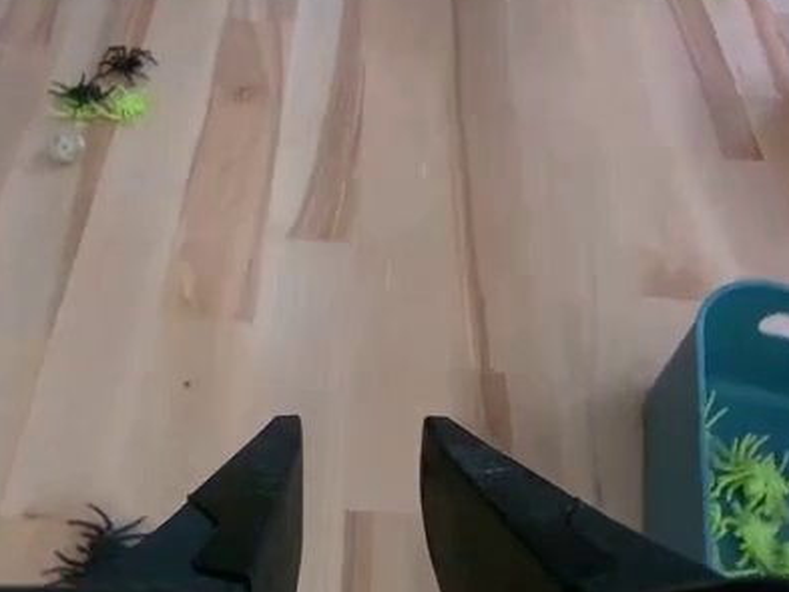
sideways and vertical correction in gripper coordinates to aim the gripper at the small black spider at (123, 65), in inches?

Left 5 in and up 3 in.

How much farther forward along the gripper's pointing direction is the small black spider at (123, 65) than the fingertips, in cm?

About 31 cm.

